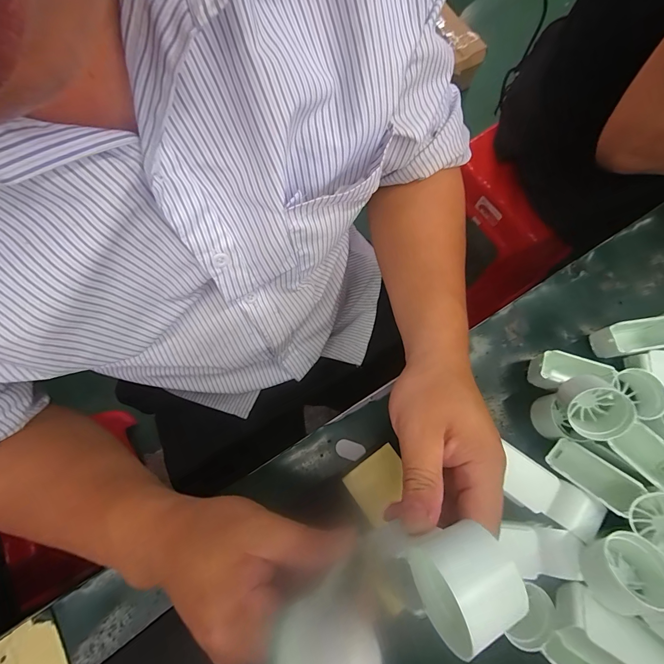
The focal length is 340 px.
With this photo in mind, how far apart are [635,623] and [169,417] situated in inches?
21.90

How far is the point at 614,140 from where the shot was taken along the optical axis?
0.361 m

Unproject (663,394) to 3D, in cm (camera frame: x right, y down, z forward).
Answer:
(26.3, 4.9, 26.7)

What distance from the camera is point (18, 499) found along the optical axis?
232mm

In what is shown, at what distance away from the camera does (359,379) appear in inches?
20.50

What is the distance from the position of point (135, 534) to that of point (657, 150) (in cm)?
53.5

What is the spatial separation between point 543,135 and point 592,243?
20.2 centimetres

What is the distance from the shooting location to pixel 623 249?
345 millimetres

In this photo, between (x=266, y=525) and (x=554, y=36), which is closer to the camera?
(x=266, y=525)

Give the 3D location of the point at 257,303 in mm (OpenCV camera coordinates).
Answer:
(-66, -26, 302)

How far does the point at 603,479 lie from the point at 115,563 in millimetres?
360

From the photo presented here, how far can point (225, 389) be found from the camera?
35.4cm

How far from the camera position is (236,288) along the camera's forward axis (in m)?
0.244

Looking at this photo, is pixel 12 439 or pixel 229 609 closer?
pixel 229 609

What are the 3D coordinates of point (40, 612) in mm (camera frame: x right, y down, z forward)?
(-219, 210, 252)

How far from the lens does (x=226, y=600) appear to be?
16.6cm

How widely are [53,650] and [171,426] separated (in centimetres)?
30.8

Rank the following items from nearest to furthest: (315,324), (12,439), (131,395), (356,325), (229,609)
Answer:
(229,609) → (12,439) → (315,324) → (356,325) → (131,395)

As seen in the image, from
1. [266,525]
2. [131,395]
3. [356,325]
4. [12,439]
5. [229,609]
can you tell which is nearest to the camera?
[229,609]

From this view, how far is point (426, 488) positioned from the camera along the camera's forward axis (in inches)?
7.46

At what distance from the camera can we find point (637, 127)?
12.98 inches

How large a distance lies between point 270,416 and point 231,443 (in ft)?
0.265
